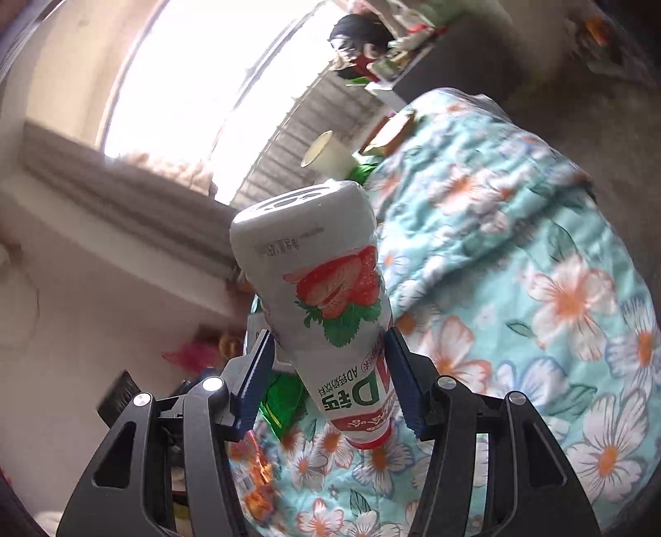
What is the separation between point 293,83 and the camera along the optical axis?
5.675 feet

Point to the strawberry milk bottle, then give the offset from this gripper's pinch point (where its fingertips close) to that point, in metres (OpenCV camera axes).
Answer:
(330,305), offset (0.000, -0.024, -0.030)

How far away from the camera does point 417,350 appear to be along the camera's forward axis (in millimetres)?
199

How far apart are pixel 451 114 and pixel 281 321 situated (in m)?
0.327

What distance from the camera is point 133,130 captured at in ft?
5.798

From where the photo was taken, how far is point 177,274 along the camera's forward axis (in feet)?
4.375

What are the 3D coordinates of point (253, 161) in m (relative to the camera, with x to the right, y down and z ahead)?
(-0.705, -1.060, 2.193)

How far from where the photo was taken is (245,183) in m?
2.332

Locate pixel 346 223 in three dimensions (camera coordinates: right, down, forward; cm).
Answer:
(0.6, -1.7, 8.7)

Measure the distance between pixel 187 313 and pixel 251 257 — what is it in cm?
149.5

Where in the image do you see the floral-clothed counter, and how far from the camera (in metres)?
(536,289), 0.129 metres

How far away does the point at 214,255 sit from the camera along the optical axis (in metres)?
1.519

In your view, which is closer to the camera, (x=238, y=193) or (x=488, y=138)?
(x=488, y=138)

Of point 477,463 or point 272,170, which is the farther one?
point 272,170

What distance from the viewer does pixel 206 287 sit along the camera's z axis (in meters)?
1.431

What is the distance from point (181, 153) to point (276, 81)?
1.055m

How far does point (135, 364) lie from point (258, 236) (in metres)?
1.834

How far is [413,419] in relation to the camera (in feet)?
0.228

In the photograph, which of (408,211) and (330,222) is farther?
(408,211)
